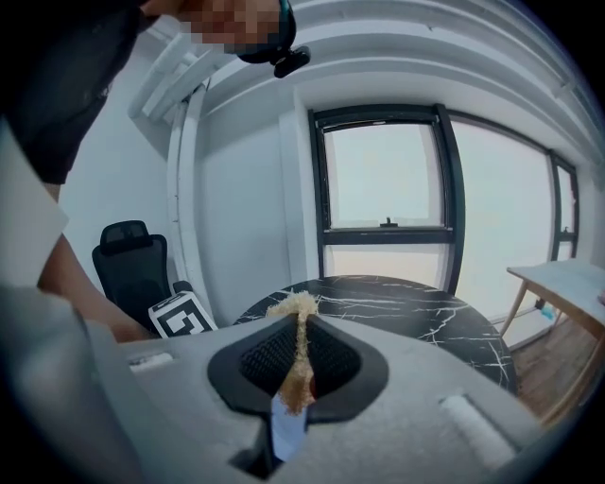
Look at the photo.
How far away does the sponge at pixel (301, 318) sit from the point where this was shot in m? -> 0.105m
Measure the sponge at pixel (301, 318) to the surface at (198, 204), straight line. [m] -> 1.151m
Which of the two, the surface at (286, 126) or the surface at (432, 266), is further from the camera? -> The surface at (432, 266)
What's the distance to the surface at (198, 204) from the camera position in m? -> 0.893m
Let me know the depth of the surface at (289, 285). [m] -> 0.763m
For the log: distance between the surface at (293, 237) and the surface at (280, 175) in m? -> 0.325m
